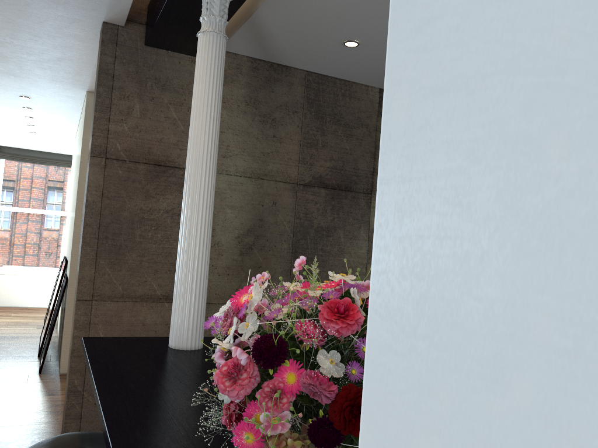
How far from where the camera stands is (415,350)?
30 centimetres

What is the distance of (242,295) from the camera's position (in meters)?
1.21

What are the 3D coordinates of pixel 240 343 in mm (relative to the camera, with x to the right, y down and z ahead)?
(-138, 283, 1221)

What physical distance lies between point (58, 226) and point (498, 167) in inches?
437

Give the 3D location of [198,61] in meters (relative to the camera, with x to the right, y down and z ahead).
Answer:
(-0.53, -0.86, 2.75)

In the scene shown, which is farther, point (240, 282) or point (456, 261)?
point (240, 282)

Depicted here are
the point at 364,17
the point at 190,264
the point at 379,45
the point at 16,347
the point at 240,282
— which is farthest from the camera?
the point at 16,347

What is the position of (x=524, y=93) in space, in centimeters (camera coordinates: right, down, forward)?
(11, -6, 25)

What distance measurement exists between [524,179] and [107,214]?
3728mm

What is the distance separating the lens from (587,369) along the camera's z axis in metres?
0.21

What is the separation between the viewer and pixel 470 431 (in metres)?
0.26

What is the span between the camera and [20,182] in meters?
9.98

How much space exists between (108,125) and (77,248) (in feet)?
7.40

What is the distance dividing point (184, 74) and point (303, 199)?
53.4 inches

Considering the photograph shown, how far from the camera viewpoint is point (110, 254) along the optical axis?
12.1 ft

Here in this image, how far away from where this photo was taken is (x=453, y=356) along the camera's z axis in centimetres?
27

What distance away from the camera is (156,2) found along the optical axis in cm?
343

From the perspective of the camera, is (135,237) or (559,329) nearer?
(559,329)

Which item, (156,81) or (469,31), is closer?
(469,31)

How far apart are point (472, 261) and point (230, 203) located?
12.6 ft

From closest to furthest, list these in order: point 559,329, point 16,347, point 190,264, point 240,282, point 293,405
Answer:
point 559,329 < point 293,405 < point 190,264 < point 240,282 < point 16,347

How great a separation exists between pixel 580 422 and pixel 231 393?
3.02ft

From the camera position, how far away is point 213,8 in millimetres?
2752
